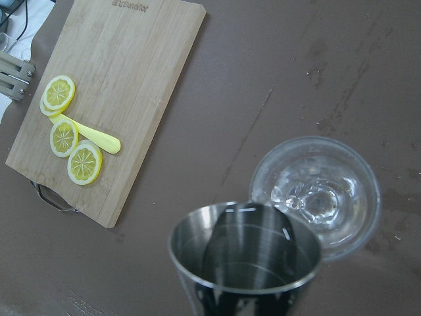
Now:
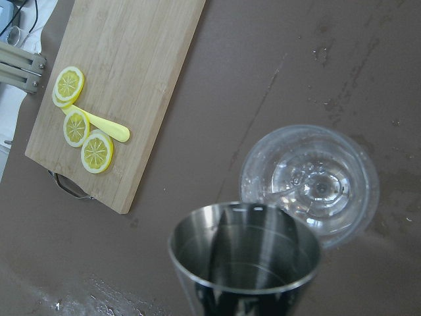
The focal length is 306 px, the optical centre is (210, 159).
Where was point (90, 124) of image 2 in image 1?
[79, 134]
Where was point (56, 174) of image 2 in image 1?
[38, 185]
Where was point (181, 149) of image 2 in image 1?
[173, 162]
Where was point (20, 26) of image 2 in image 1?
[7, 32]
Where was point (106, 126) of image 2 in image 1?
[96, 136]
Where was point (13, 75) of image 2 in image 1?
[1, 81]
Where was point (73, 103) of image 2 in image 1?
[62, 112]
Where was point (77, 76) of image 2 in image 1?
[68, 85]
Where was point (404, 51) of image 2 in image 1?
[392, 76]
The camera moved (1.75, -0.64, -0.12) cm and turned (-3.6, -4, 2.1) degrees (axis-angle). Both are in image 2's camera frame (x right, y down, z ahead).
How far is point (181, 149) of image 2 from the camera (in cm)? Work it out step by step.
Match in image 1: (173, 162)
Lens distortion: small
With the camera's turn undone = (173, 162) rotated by (3.6, 4, -2.1) degrees = (194, 144)
Shift in x = 194 - 181 = 13 px
Pixels from centre = 194 - 210 = -16 px
Depth = (focal length × move right - pixels from centre × move ahead) / shift = (306 × 1.75 - (-16) × (-0.12)) / 13 = (535.5 - 1.92) / 13 = 533.58 / 13 = 41.0 cm
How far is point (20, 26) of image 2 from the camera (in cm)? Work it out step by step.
Match in image 1: (7, 32)
Lens distortion: small
With the camera's turn undone = (7, 32) rotated by (3.6, 4, -2.1) degrees = (27, 22)
Shift in x = 27 - 20 = 7 px, too small to triangulate
Depth by eye ≈ 75.5 cm
